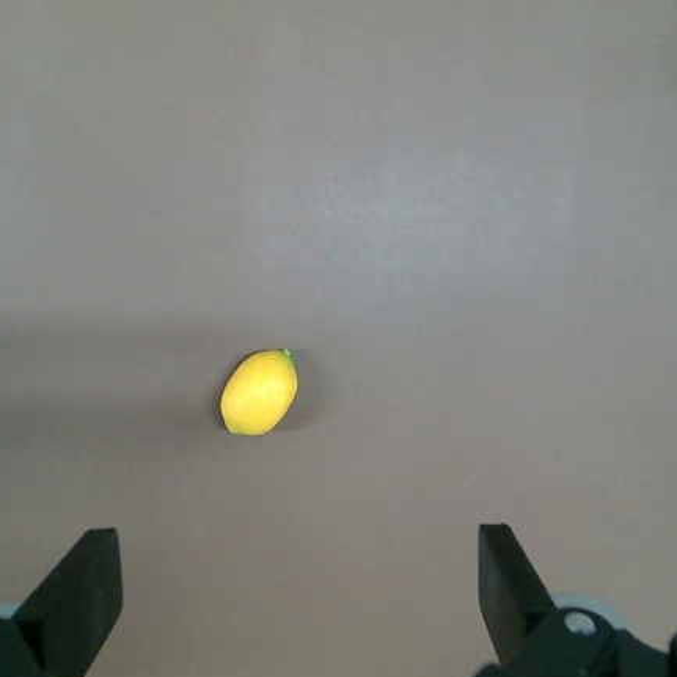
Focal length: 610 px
(1) Exercise: find the lateral displacement from the fingertips to the lemon near (259, 393).
Solution: left by 6.0 centimetres
(2) Along the direction of approach, how far does the lemon near (259, 393) lie ahead of the tips?
Solution: 39.0 centimetres
